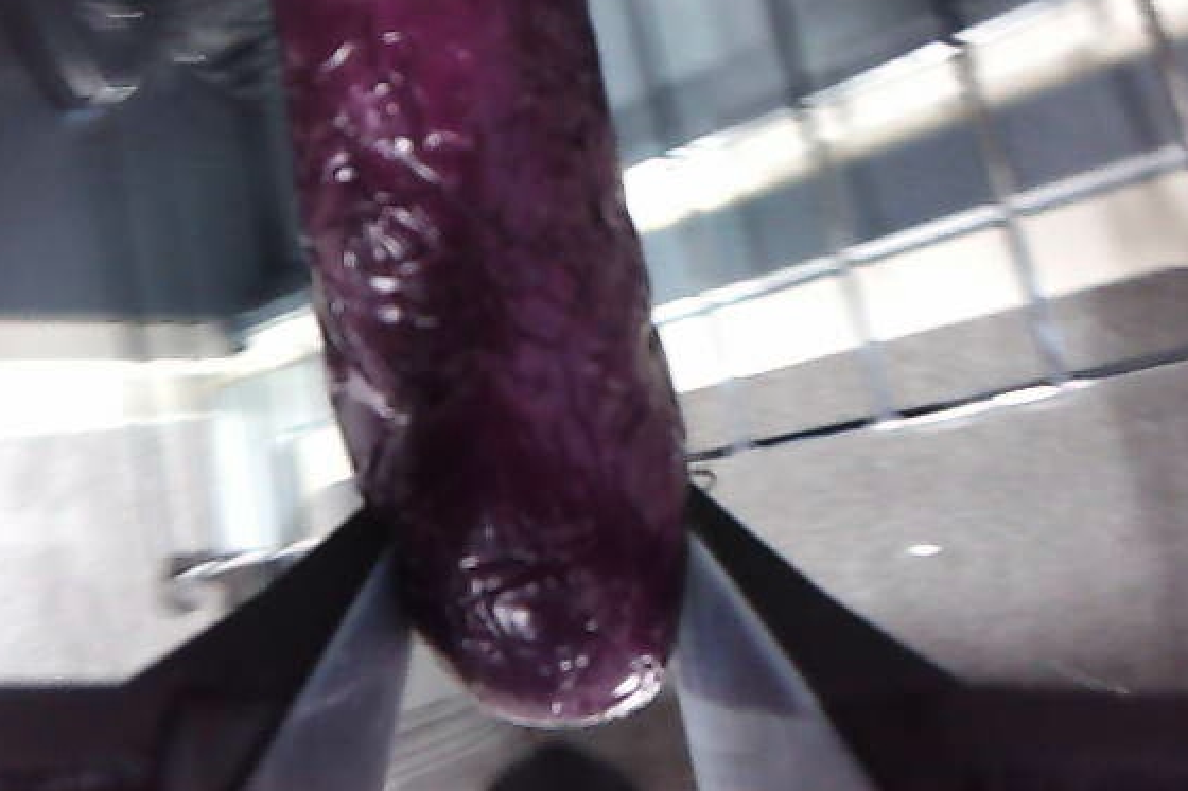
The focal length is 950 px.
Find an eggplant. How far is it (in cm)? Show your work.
Location: (480, 268)
Endpoints: (315, 287), (634, 229)
Size in the image = √((634 - 315)² + (287 - 229)²) = 324 px
Physical size ≈ 3.4 cm
Depth = focal length × physical size / size in the image = 950 × 3.4 / 324 = 10.0 cm
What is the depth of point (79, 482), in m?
0.397
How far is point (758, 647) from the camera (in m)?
0.090
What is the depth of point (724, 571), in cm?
10.2
